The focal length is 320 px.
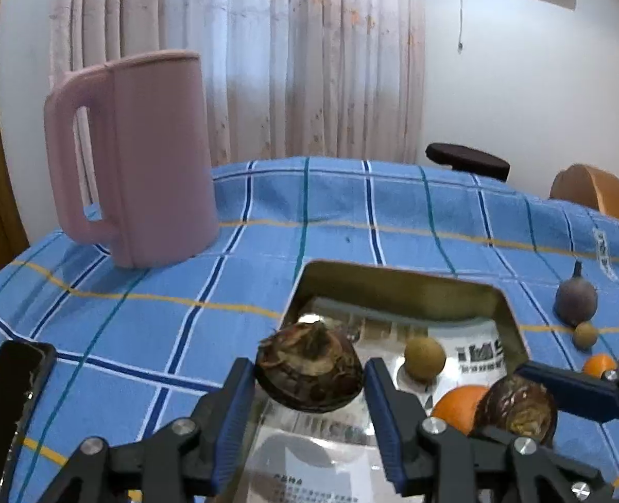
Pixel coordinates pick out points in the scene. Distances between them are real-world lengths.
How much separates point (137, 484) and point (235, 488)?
82 millimetres

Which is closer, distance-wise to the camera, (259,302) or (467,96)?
(259,302)

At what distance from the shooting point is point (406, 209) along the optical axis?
0.374 meters

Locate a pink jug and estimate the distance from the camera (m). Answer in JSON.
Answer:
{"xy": [138, 156], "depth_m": 0.246}

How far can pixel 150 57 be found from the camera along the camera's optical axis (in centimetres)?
20.9

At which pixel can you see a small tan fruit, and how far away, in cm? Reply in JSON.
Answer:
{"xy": [425, 358], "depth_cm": 17.4}

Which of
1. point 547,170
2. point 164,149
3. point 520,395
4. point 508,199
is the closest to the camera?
point 520,395

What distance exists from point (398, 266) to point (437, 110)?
2.428 meters

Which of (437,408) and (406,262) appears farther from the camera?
(406,262)

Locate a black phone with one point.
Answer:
[1, 427]

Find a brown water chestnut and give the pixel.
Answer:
[310, 373]

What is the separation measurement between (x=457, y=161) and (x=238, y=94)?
142.2cm

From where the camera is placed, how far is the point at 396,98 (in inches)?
73.65

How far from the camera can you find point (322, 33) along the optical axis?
115.6cm

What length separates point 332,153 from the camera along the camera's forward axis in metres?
1.518

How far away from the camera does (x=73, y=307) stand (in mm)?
229

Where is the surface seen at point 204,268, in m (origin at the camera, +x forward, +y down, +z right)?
(0.289, 0.015, -0.100)

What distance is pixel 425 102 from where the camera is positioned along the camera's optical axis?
2.229m

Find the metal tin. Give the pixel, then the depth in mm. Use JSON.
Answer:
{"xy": [400, 285], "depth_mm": 217}

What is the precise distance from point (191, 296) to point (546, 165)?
2662mm

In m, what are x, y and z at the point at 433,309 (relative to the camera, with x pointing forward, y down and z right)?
(0.221, 0.042, 0.094)

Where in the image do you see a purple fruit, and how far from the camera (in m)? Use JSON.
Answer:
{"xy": [574, 298], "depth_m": 0.212}

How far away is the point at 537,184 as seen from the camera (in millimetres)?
1997
